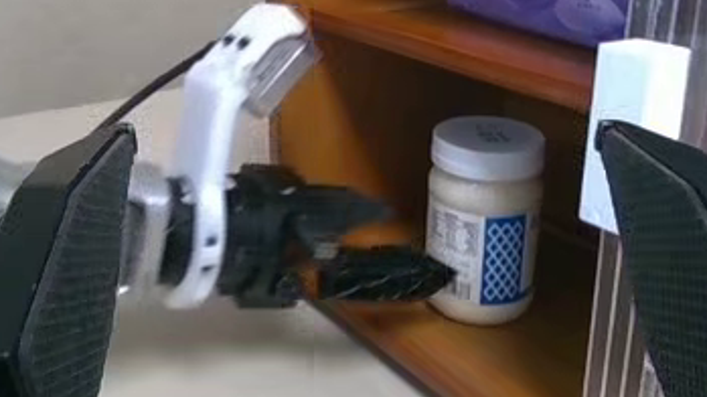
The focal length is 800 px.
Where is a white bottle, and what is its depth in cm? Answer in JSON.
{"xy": [487, 191], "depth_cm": 36.3}
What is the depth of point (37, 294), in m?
0.07
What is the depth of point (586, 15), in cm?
31.3
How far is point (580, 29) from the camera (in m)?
0.32
